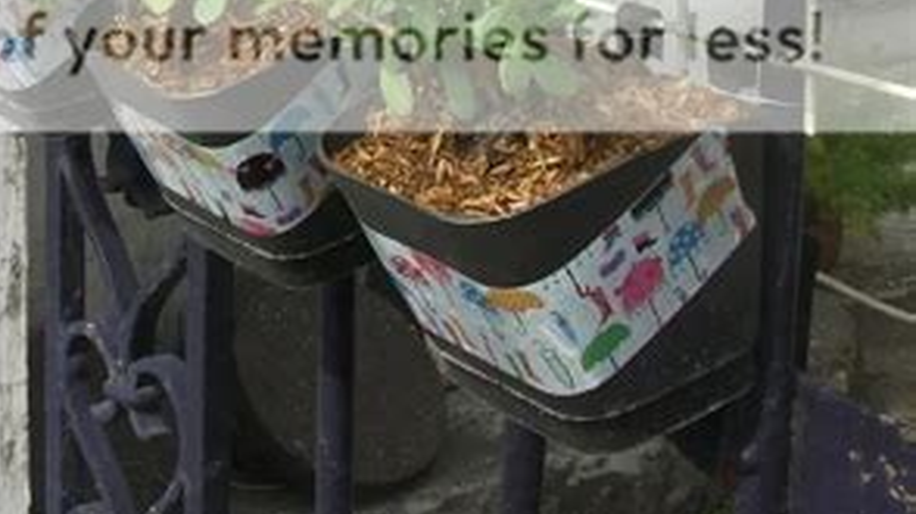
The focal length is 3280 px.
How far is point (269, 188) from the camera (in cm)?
151.5
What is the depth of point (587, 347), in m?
1.35
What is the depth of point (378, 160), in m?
1.42
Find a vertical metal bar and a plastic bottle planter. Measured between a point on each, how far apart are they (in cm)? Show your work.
Vertical metal bar: pixel (780, 285), depth ≈ 145.7 cm
Plastic bottle planter: pixel (593, 291), depth ≈ 133.9 cm
Difference in the image plane ≈ 9.9 cm
Depth difference = 145.7 − 133.9 = 11.8 cm
Total distance = √(difference in the image plane² + depth difference²) = √(9.9² + 11.8²) = 15.4 cm
